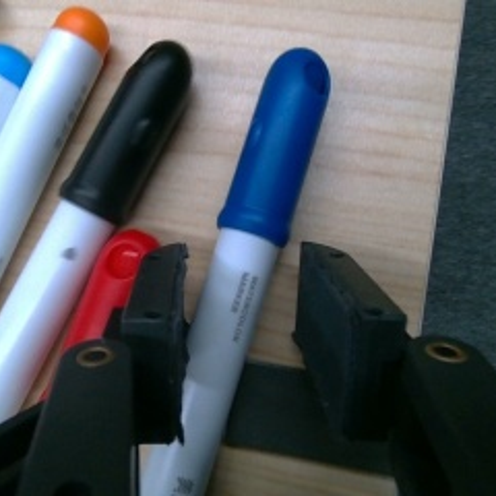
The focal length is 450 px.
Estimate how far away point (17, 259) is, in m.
0.120
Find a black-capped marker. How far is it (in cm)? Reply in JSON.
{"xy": [129, 135], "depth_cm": 10.6}
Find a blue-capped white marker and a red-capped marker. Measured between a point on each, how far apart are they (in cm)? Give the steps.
Blue-capped white marker: at (263, 207), depth ≈ 10.2 cm
Red-capped marker: at (110, 275), depth ≈ 9.8 cm
Difference across the image ≈ 3.7 cm
Depth difference = 10.2 - 9.8 = 0.4 cm
Distance = √(difference across the image² + depth difference²) = √(3.7² + 0.4²) = 3.7 cm
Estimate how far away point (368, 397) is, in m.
0.072
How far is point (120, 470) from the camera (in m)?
0.050
